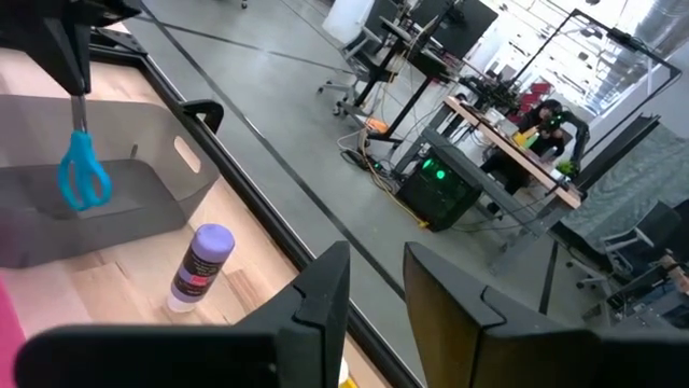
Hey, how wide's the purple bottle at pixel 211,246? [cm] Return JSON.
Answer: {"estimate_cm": 3.0}
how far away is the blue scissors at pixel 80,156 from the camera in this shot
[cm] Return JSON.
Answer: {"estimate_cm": 31.0}
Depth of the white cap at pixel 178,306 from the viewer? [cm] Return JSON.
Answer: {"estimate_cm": 32.8}
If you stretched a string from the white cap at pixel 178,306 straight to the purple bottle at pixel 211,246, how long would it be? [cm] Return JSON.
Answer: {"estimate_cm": 8.6}
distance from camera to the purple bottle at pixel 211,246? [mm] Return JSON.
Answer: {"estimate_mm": 290}
